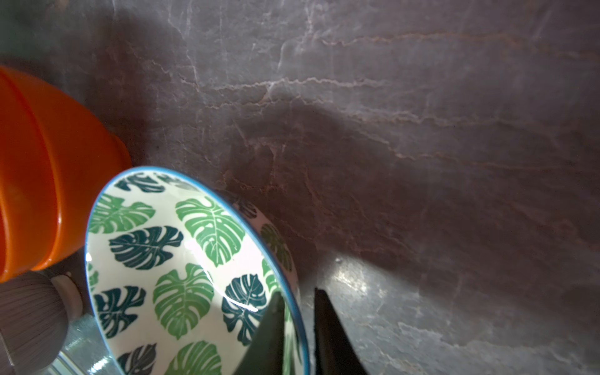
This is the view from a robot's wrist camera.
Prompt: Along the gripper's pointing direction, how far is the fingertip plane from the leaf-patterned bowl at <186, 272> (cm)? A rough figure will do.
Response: 4

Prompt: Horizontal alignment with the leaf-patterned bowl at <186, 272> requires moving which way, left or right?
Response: left

